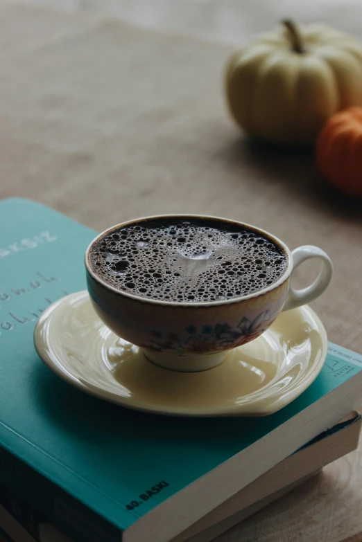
Prompt: Determine the length of the black coffee.
Options: 7cm | 9cm | 5cm
Response: 9cm

Prompt: If you measured the white saucer with a tape, what would you get along its longest side?
Options: 5cm | 14cm | 9cm
Response: 14cm

Prompt: Give the true size of the cup rim along its longest axis.
Options: 4cm | 9cm
Response: 9cm

